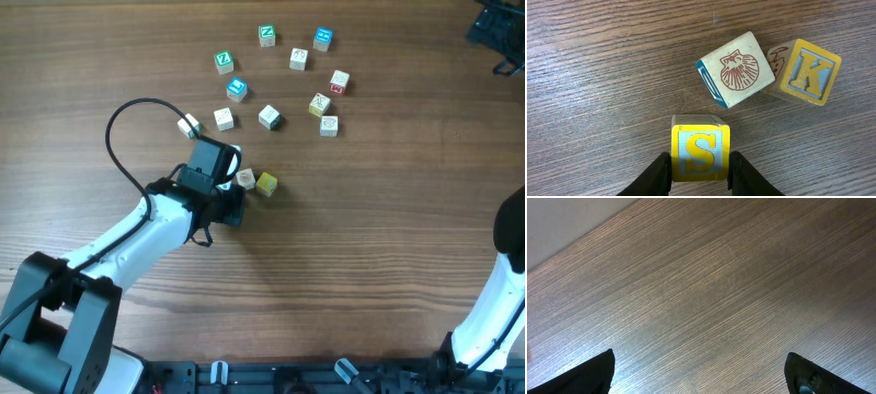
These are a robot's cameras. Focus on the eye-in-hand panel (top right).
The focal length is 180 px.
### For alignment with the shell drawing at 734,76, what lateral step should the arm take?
18 mm to the right

